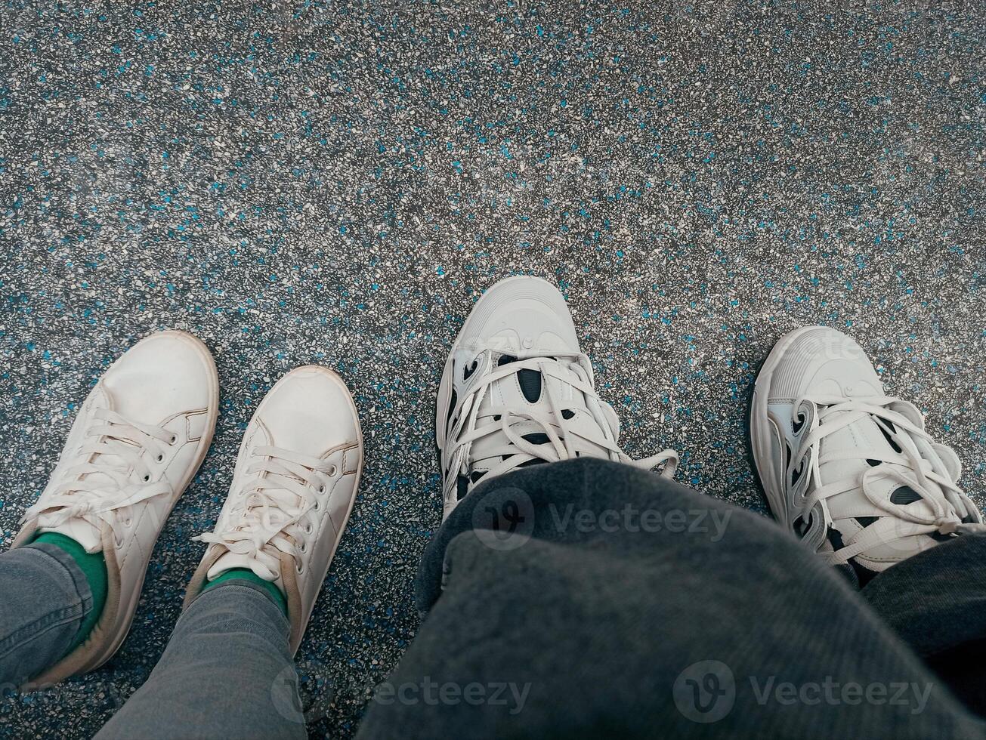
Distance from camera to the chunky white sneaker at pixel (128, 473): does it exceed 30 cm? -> Yes
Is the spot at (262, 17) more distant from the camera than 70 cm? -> No
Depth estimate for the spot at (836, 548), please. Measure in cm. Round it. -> 41
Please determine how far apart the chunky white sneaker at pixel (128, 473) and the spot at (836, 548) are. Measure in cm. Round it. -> 47
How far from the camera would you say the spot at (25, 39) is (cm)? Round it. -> 43
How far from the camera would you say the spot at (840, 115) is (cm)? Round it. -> 48
